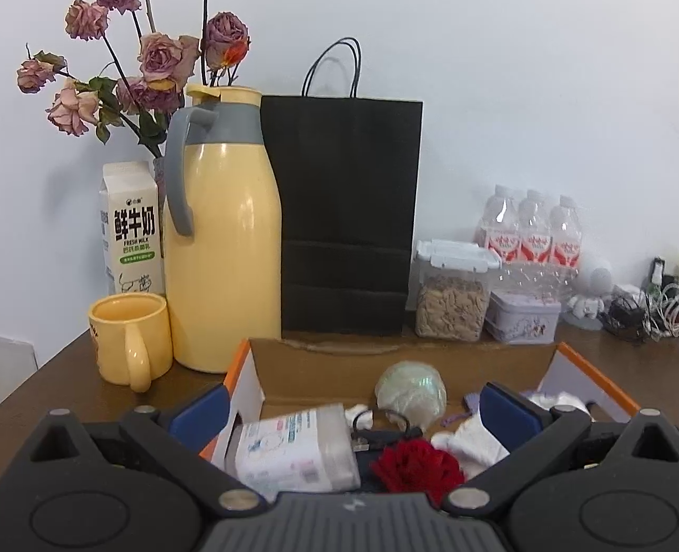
> Which one's nearer, the point at (x=437, y=441) or the point at (x=87, y=47)?
the point at (x=437, y=441)
> Which has the larger depth value, the point at (x=133, y=208) or the point at (x=579, y=200)?
the point at (x=579, y=200)
> Which is nearer to the camera, would you say: the point at (x=376, y=192) or the point at (x=110, y=393)?
the point at (x=110, y=393)
